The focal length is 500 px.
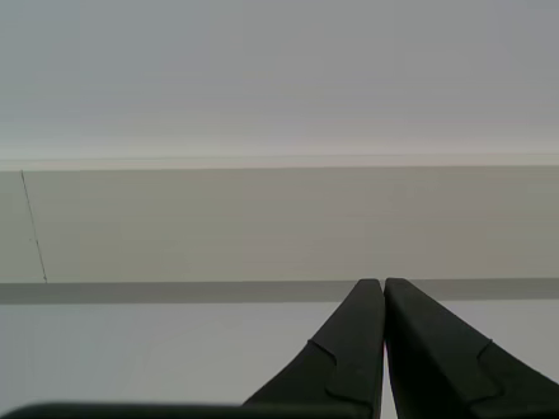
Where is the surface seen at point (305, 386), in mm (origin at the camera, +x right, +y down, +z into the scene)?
(3, 21, 59)

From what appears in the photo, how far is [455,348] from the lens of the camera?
0.220 ft

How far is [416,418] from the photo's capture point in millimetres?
75

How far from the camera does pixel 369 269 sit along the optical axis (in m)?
0.475

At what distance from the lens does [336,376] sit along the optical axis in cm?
6.1

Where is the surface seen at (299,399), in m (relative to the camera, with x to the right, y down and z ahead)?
(0.002, 0.022, 0.056)

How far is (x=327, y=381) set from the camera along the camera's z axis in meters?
0.060

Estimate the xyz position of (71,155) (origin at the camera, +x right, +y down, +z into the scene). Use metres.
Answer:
(-0.194, -0.051, 0.486)

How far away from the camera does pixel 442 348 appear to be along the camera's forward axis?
67mm

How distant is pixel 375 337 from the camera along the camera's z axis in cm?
7.2

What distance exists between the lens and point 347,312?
3.21 inches

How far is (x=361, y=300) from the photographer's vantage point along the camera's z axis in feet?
0.285
